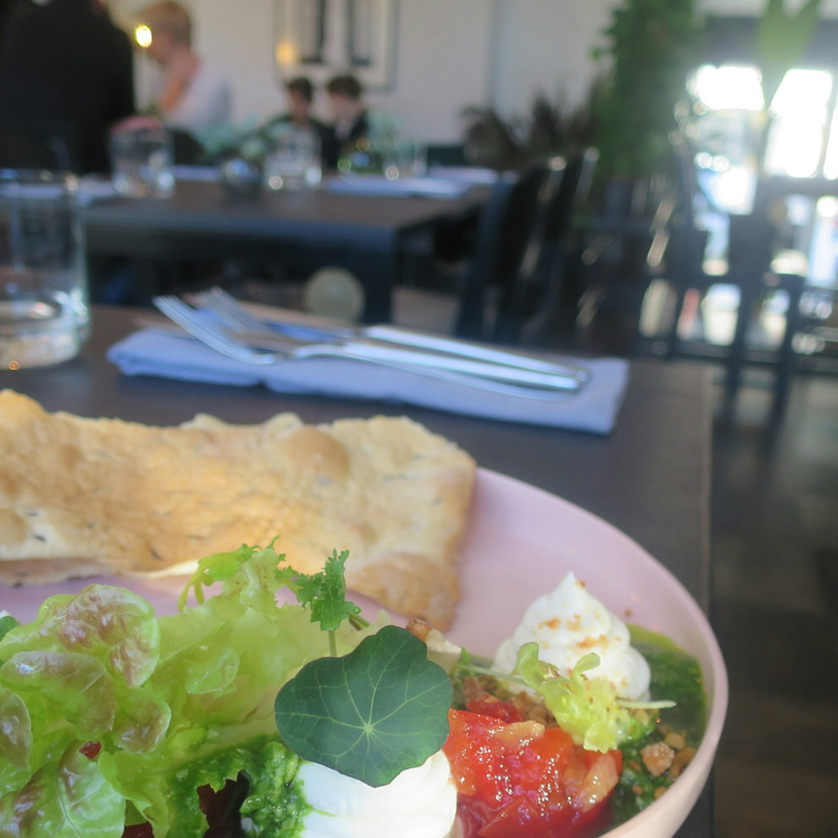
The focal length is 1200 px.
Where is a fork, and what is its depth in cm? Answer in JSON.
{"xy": [361, 352], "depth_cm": 49.1}
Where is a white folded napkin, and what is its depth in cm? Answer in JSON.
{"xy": [375, 382], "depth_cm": 47.5}
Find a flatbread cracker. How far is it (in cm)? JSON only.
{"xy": [165, 499], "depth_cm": 34.1}
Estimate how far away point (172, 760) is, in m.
0.218
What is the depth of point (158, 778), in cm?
21.5
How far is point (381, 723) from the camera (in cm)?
21.5
